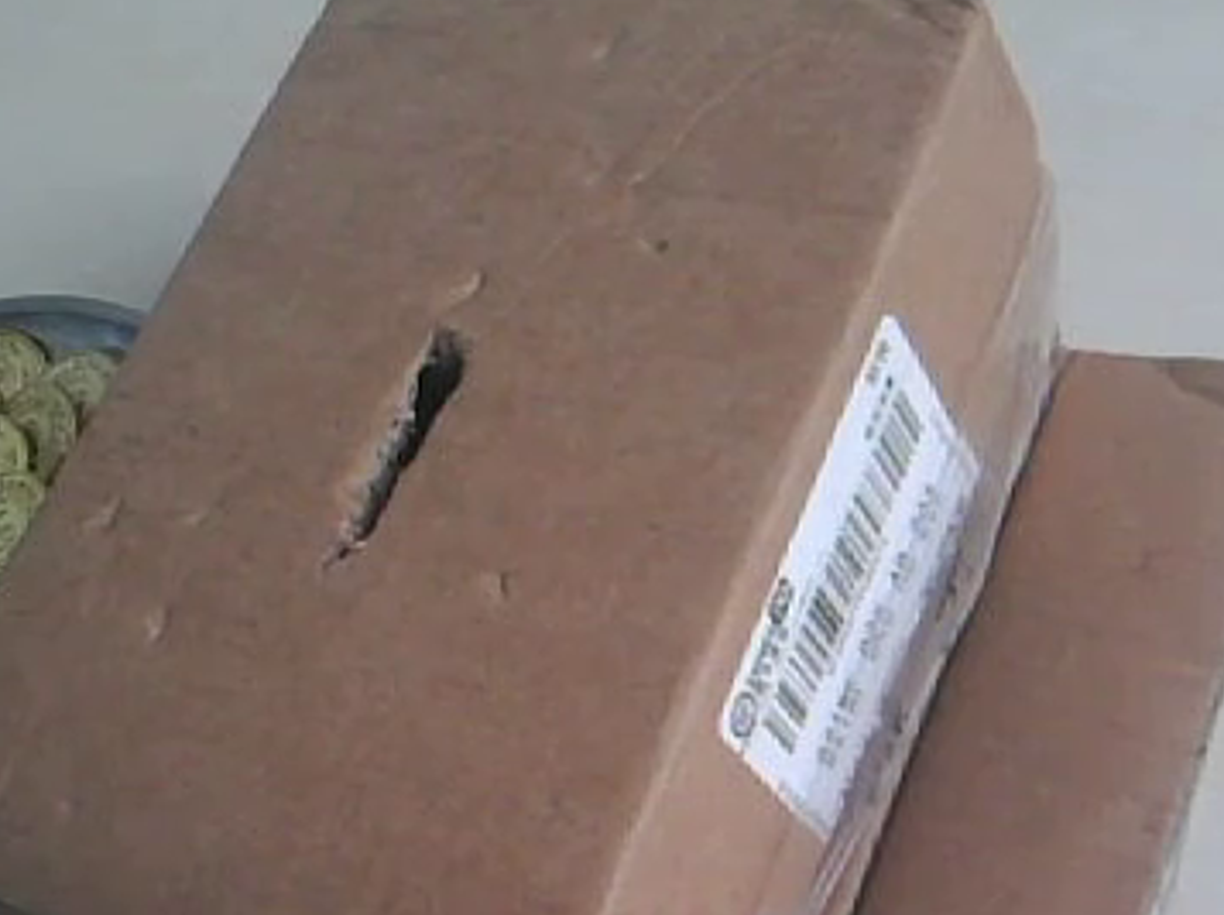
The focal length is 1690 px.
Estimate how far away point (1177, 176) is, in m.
0.39
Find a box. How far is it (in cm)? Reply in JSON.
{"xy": [440, 683], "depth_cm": 25.6}
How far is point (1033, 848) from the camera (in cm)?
32.3
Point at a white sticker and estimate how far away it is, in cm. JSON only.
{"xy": [889, 502], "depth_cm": 27.8}
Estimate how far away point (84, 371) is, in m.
0.46
